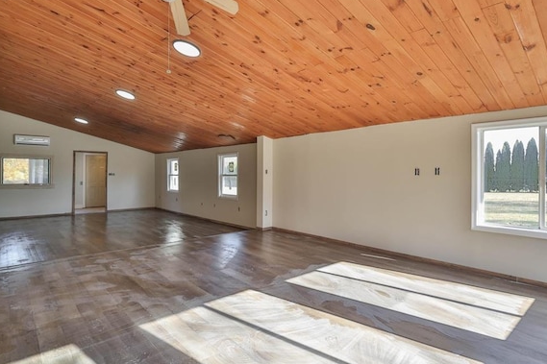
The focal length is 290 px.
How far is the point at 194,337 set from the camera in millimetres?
2295

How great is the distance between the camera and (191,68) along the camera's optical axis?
12.3 feet

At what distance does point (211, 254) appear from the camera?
187 inches

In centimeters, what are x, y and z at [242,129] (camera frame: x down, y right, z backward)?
(-112, -64, -615)

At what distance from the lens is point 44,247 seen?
16.9 ft

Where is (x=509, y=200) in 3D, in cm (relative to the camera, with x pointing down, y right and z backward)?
(23, 301, -363)

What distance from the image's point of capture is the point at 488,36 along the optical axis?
2.30 metres

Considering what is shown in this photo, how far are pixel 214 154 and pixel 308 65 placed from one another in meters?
5.34

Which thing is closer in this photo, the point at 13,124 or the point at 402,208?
the point at 402,208

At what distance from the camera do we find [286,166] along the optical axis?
6415 millimetres

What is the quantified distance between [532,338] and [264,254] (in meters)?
3.29

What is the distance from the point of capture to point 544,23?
2104mm

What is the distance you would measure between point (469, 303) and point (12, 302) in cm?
449

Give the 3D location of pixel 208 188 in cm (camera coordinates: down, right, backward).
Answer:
(19, -186, -840)

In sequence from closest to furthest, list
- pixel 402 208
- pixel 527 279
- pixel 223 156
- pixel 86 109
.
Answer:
pixel 527 279 → pixel 402 208 → pixel 86 109 → pixel 223 156

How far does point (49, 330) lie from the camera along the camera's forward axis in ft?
7.89

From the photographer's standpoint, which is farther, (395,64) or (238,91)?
(238,91)

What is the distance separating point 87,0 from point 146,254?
3.49 meters

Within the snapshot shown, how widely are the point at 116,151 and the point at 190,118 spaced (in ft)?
17.7

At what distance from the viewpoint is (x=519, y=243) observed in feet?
11.4

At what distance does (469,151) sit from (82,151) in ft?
33.1

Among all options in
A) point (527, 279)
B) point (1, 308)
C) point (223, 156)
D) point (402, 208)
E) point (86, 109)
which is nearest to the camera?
point (1, 308)

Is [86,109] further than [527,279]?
Yes
